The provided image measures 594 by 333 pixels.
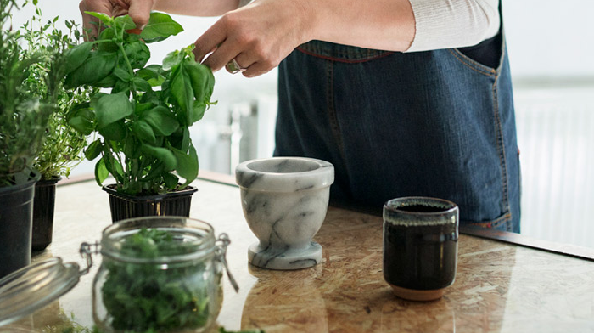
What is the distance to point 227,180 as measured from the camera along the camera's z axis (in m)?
1.47

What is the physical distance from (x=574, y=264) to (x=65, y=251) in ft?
2.34

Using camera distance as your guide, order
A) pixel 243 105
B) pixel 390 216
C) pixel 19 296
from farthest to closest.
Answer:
pixel 243 105 → pixel 390 216 → pixel 19 296

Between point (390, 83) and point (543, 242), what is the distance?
15.2 inches

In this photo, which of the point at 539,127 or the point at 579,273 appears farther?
the point at 539,127

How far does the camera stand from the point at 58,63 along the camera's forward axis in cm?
75

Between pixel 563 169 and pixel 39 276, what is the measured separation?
8.46 ft

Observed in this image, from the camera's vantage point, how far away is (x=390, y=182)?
132 cm

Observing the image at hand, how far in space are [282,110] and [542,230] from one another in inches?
72.4

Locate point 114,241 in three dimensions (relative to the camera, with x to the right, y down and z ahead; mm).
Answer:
(-181, 75, 681)

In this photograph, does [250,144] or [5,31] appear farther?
[250,144]

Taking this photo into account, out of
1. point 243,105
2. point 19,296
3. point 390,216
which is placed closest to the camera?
point 19,296

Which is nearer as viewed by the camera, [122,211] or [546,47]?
[122,211]

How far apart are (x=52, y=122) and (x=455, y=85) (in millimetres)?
716

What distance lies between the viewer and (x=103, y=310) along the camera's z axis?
0.68m

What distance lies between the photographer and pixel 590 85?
116 inches

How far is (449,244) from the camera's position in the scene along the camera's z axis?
0.81 m

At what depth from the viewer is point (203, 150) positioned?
97.4 inches

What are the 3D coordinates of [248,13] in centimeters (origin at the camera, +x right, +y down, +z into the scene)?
(-7, -21, 95)

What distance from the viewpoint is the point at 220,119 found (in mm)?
2510

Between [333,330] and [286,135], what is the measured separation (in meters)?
0.78

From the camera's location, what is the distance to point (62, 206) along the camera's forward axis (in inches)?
48.3

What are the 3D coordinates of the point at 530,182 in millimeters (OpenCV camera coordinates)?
(951, 64, 2904)
